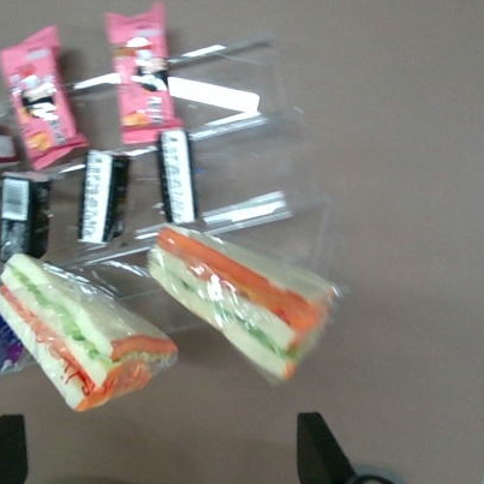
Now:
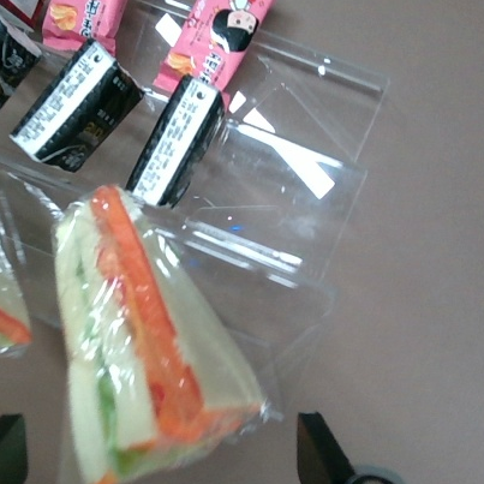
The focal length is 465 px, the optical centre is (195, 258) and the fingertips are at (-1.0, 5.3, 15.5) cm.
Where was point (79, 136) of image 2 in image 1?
[117, 211]
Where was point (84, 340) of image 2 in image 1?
[222, 317]
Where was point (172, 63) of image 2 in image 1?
[128, 122]
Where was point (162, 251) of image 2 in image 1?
[220, 243]
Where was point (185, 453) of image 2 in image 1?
[313, 336]
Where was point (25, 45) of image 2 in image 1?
[39, 178]
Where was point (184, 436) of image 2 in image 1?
[308, 326]
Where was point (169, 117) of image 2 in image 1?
[164, 163]
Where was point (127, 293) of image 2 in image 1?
[225, 278]
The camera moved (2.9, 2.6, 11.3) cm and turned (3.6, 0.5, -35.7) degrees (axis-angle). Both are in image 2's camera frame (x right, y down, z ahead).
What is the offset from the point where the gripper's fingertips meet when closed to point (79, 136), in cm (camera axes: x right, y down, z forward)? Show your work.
Same point in image 1: (117, 211)
Lens distortion: small
With the camera's turn undone = (117, 211) rotated by (-3.6, -0.5, 35.7) degrees = (147, 201)
Shift in x = 147 − 79 = 68 px
Pixels from centre = 147 − 195 = -48 px
Depth = (focal length × move right − pixels from centre × move ahead) ÷ shift = (465 × 2.9 − (-48) × 11.3) ÷ 68 = (1348.5 − (-542.4)) ÷ 68 = 1890.9 ÷ 68 = 27.8 cm
Right of the camera = (x − centre x) × depth ÷ focal length = (79 − 195) × 27.8 ÷ 465 = -6.9 cm
Down from the camera = (y − centre y) × depth ÷ focal length = (136 − 258) × 27.8 ÷ 465 = -7.3 cm
From the fingertips = (right, down, depth) − fingertips = (-6.9, -7.3, 27.8) − (-1.0, 5.3, 15.5) = (-5.9, -12.6, 12.3) cm
Is that point where the fingertips would close? no
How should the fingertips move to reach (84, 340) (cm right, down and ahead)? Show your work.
Same point in image 1: (222, 317)
Lens distortion: small
With the camera's turn undone = (222, 317) rotated by (-3.6, -0.5, 35.7) degrees = (170, 349)
Shift in x = 170 − 84 = 86 px
Pixels from centre = 170 − 195 = -25 px
Depth = (focal length × move right − pixels from centre × move ahead) ÷ shift = (465 × 2.9 − (-25) × 11.3) ÷ 86 = (1348.5 − (-282.5)) ÷ 86 = 1631 ÷ 86 = 19.0 cm
Right of the camera = (x − centre x) × depth ÷ focal length = (84 − 195) × 19.0 ÷ 465 = -4.5 cm
Down from the camera = (y − centre y) × depth ÷ focal length = (340 − 258) × 19.0 ÷ 465 = 3.4 cm
From the fingertips = (right, down, depth) − fingertips = (-4.5, 3.4, 19.0) − (-1.0, 5.3, 15.5) = (-3.5, -1.9, 3.5) cm
Is that point where the fingertips would close? no
